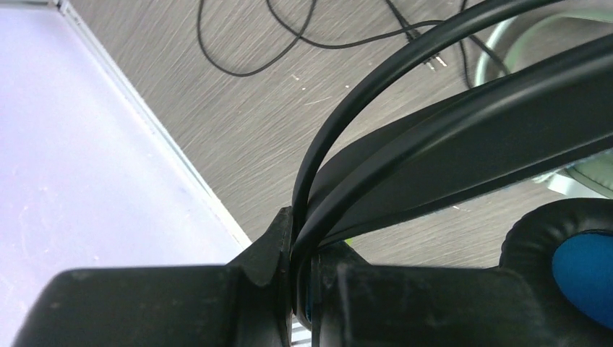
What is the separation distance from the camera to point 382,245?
44.1cm

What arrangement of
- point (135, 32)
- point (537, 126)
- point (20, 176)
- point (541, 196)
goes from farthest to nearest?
point (135, 32) > point (20, 176) > point (541, 196) > point (537, 126)

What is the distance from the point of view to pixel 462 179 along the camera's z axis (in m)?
0.08

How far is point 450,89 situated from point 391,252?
0.23 m

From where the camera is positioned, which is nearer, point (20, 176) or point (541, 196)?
point (541, 196)

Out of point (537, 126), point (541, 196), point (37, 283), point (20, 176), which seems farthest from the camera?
point (20, 176)

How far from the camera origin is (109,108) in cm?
54.7

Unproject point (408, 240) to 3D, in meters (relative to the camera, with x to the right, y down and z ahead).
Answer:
(0.138, 0.088, 0.421)

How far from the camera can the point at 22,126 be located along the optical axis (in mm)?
437

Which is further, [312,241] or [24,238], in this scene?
[24,238]

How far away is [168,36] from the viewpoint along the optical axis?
43.6 centimetres

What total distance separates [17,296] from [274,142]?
355mm

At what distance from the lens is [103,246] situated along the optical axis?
1.466ft

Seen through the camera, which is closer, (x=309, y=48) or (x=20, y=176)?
(x=309, y=48)

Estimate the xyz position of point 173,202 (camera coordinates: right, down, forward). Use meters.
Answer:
(-0.239, 0.048, 0.562)

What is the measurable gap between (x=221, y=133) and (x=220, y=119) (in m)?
0.02

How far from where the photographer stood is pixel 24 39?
49.2cm

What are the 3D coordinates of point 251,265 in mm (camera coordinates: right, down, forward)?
(-14, 22, 78)

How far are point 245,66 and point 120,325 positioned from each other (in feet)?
1.36

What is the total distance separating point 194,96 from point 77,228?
0.25m

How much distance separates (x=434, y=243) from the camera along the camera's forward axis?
0.41 metres

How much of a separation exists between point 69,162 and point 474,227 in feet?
1.87

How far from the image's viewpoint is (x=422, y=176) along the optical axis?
81mm
